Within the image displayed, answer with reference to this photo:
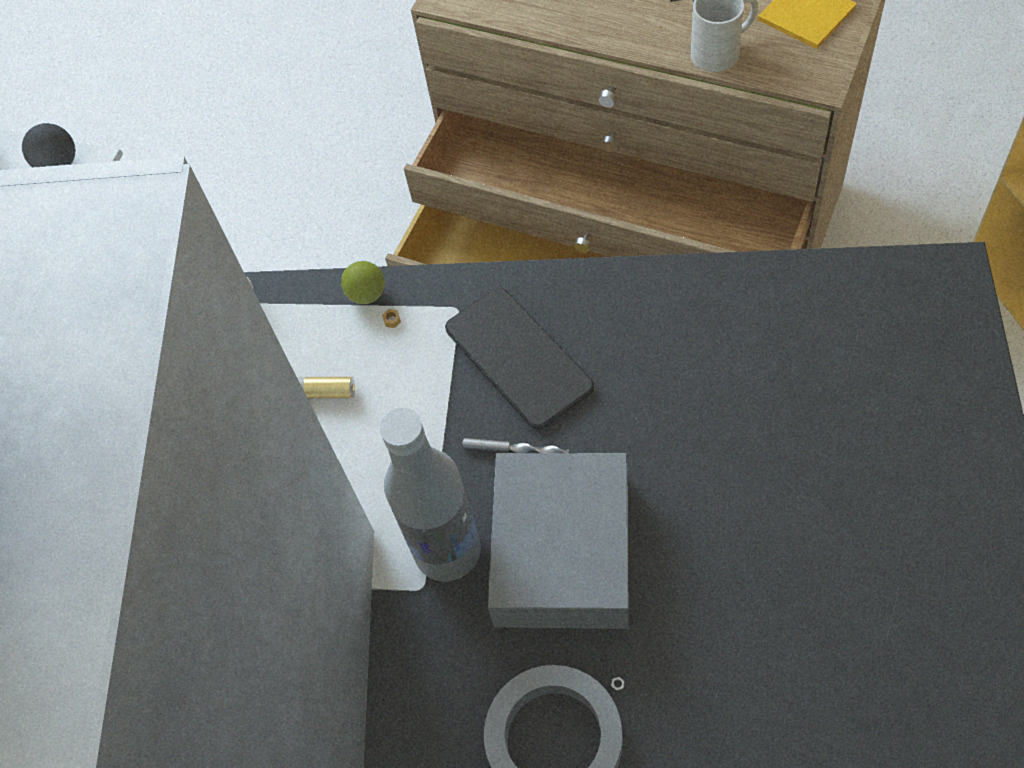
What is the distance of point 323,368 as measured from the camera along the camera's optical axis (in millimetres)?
1139

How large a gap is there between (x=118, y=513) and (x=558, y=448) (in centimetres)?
58.4

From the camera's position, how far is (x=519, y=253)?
6.784 feet

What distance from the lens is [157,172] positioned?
0.618m

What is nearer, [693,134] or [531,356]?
[531,356]

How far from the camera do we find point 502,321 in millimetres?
1136

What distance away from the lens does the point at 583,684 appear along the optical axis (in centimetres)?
94.0

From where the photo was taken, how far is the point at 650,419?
42.51 inches

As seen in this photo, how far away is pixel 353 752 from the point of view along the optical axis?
2.994 feet

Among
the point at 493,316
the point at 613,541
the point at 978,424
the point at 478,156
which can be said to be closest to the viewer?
the point at 613,541

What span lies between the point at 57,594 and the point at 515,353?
0.656 meters

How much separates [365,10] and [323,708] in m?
2.044

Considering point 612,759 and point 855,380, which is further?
point 855,380

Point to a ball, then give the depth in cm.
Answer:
(363, 282), 113.8 cm

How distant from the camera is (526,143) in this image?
2.060m

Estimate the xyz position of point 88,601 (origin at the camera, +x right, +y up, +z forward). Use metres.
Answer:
(-0.180, -0.093, 0.500)

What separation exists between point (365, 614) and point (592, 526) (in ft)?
0.672

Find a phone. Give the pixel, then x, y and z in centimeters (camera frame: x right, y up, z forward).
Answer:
(519, 358), at (0.7, 2.4, 111.4)

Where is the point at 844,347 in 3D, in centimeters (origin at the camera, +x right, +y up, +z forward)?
(31.1, 3.4, 109.8)
